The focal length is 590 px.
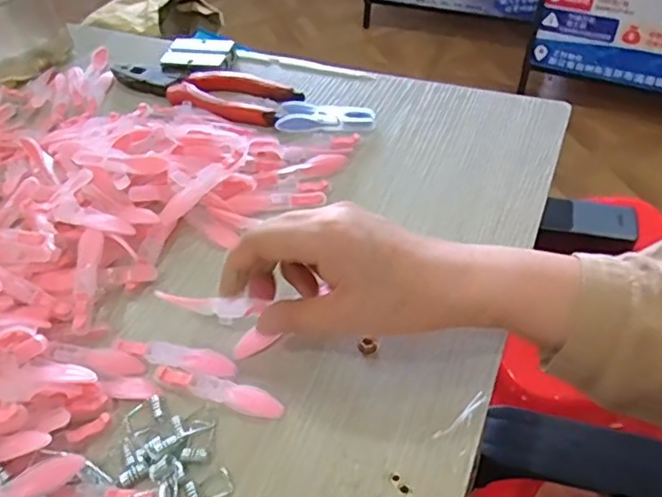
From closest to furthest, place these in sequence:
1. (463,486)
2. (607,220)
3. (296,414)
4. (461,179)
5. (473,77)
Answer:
(463,486)
(296,414)
(461,179)
(607,220)
(473,77)

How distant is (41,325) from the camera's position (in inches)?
13.87

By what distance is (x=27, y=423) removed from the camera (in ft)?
1.02

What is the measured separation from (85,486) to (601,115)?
5.374 feet

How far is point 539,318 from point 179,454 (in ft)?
0.66

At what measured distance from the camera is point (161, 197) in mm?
431

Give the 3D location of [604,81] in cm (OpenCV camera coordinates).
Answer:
(71.1, -43.4, 152.9)

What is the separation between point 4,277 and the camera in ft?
1.19

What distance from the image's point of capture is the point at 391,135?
46.9cm

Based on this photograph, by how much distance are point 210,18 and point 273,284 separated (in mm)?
1486

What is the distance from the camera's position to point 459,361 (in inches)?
13.19

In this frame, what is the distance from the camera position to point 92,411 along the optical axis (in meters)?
0.33

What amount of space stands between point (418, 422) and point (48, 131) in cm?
38.7

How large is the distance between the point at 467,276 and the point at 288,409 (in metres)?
0.12

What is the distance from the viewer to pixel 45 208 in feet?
1.31

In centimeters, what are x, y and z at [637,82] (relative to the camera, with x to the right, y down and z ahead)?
(76.7, -41.4, 147.4)

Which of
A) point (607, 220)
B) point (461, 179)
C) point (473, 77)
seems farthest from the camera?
point (473, 77)

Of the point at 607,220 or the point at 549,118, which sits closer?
the point at 549,118

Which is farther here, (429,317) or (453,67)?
(453,67)

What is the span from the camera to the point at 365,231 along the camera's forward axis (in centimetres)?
29.4

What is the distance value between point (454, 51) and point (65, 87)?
4.915 feet

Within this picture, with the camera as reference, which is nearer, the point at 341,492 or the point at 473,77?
the point at 341,492

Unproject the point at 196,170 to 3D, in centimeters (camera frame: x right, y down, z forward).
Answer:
(-9.8, -5.7, 42.9)
